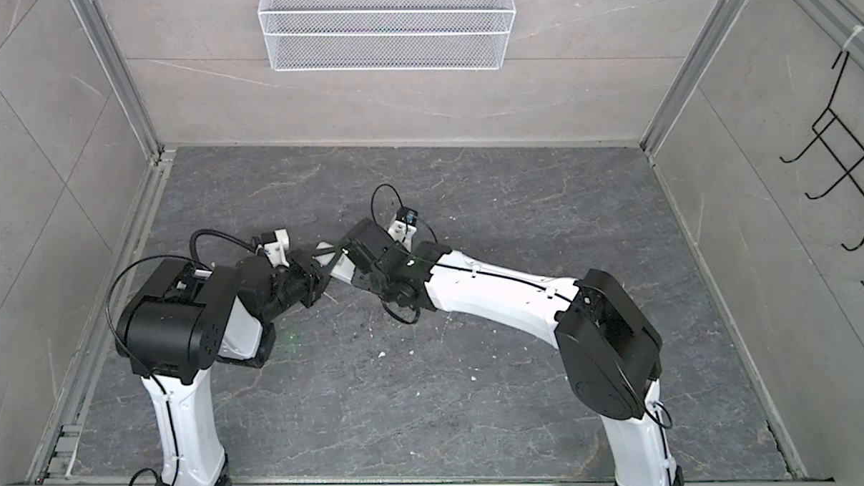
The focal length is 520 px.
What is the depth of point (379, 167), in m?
1.195
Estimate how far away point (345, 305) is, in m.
0.971
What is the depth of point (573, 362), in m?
0.517
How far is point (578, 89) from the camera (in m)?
1.148
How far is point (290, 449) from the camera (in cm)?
81.7
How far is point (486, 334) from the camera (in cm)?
93.8
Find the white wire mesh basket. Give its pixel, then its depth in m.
(450, 26), 0.902 m
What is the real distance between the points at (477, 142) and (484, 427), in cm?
65.9
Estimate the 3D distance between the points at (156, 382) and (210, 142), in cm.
79.1
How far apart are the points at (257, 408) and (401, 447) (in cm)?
24.3
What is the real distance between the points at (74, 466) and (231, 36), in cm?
78.8
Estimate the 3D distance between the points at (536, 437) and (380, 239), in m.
0.424
